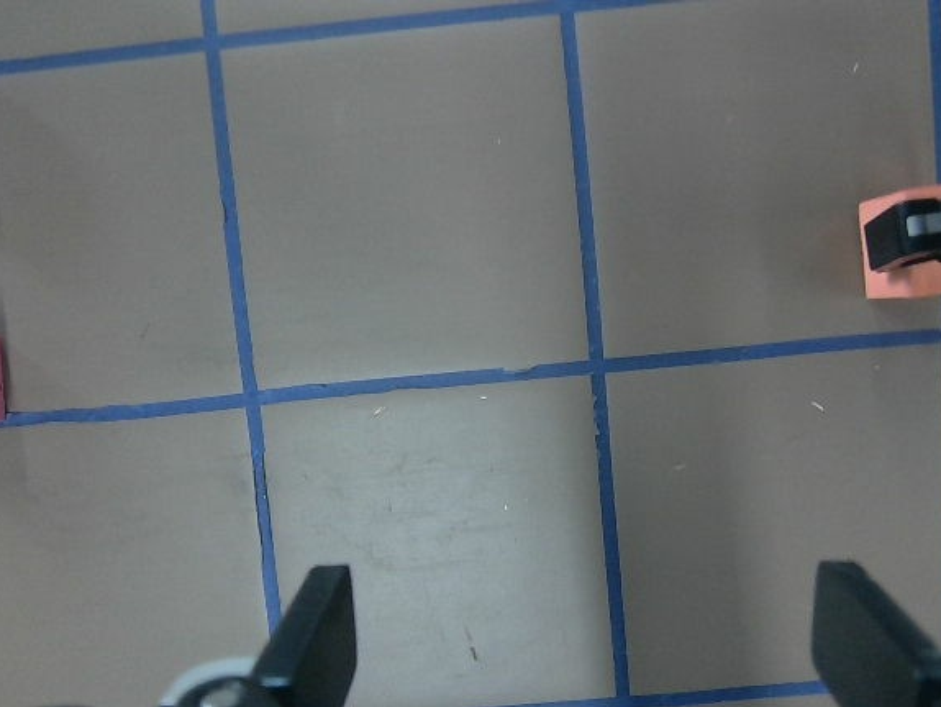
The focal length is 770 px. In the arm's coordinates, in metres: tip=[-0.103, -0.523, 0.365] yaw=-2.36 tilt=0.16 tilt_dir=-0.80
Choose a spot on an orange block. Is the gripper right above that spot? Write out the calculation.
Orange block: at (925, 279)
Spot straight below the gripper: (557, 422)
Error right in the image ~ 0.221 m
Error up in the image ~ 0.088 m
Image right, in the arm's axes = (cos(yaw), sin(yaw)) = (cos(-2.36), sin(-2.36)) = (-0.710, -0.704)
Image up, in the arm's axes = (-sin(yaw), cos(yaw)) = (0.704, -0.710)
Move = error right * image right + error up * image up = 0.221 * (-0.710, -0.704) + 0.088 * (0.704, -0.710) = (-0.095, -0.218) m
Goal = tip + move = (-0.103, -0.523) + (-0.095, -0.218) = (-0.198, -0.741) m
Distance to move = sqrt((-0.095)**2 + (-0.218)**2) = 0.238 m
Lined up (within 0.02 m)? 0.238 >= 0.02, so no
